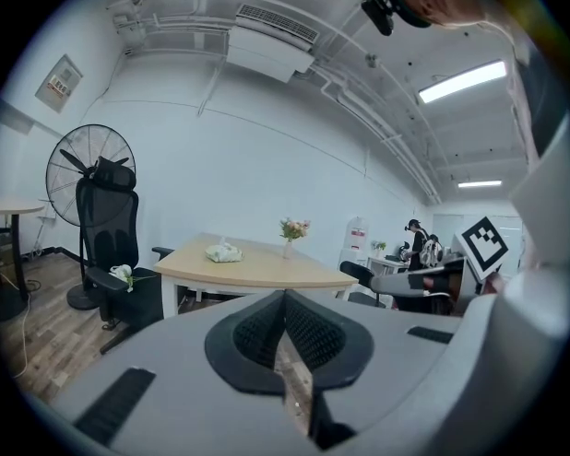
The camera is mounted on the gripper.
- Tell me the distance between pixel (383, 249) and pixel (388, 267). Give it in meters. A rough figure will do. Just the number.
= 0.36
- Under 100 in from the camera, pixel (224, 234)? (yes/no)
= Yes.
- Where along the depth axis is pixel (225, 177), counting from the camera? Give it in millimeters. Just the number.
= 1339
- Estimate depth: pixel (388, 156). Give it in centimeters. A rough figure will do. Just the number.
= 255
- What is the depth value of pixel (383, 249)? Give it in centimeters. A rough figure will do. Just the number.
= 223
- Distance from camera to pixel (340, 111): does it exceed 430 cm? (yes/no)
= No.
